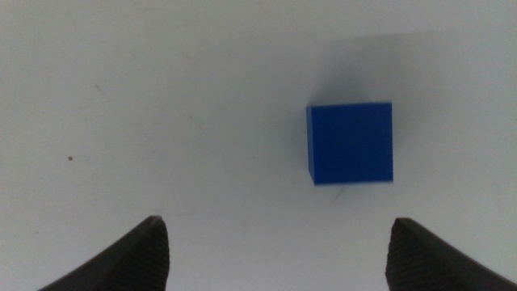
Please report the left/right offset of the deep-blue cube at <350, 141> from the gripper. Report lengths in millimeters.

right by 52

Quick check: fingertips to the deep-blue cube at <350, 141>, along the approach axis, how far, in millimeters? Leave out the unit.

117

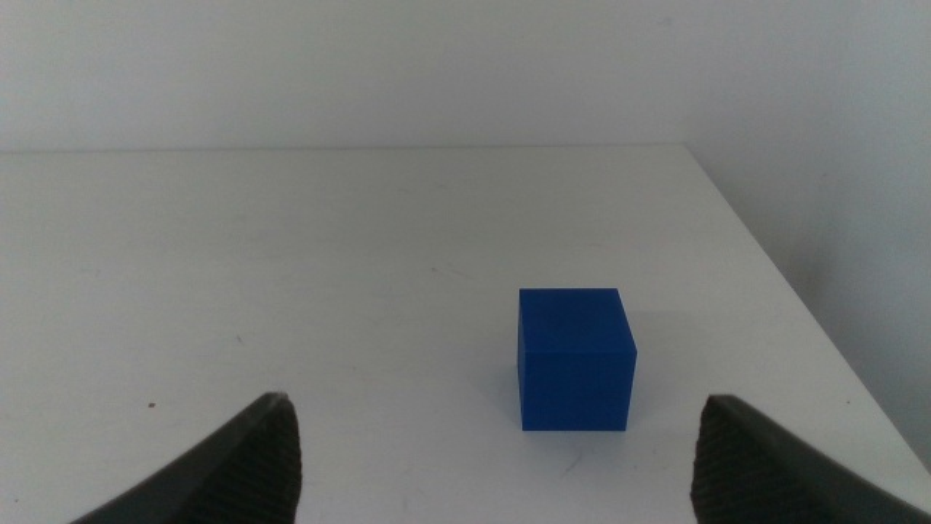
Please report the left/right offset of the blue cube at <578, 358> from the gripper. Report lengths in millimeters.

right by 45

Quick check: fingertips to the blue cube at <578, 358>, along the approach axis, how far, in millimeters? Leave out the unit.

163

